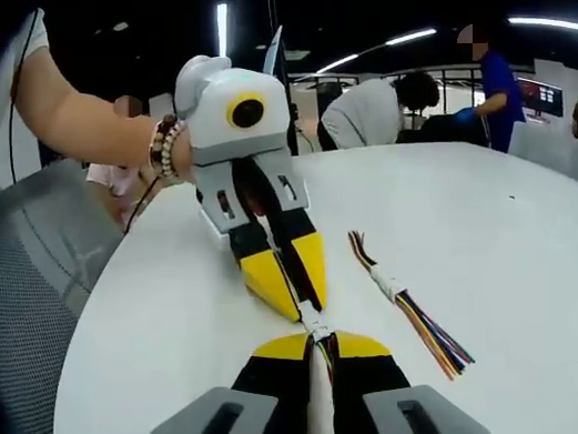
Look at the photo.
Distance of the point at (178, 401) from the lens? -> Estimated at 8.7 cm.
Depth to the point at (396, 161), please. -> Roughly 48.6 cm.
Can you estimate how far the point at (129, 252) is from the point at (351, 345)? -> That's roughly 29.1 cm.
